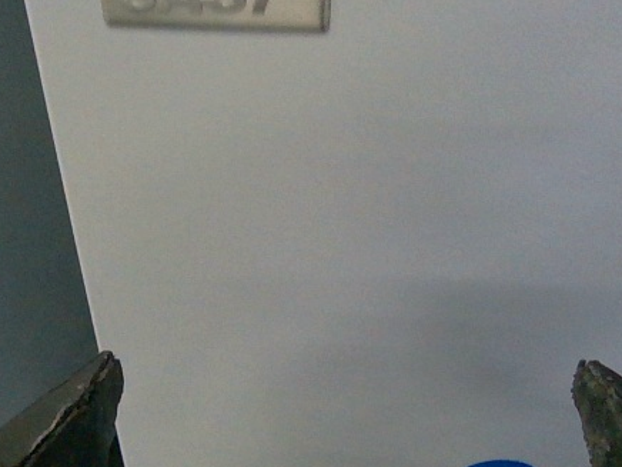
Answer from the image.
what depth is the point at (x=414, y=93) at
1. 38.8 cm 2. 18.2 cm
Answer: 2.
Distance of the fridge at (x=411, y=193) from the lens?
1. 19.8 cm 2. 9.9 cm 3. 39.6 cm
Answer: 1.
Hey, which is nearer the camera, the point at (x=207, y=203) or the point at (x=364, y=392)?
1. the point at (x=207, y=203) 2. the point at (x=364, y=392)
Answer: 1.
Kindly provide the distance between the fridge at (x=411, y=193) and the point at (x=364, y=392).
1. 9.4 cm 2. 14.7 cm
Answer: 1.
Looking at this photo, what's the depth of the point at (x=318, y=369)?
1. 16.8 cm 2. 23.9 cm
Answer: 2.
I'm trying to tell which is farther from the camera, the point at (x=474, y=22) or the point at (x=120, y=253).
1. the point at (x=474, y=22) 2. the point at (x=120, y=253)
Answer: 2.
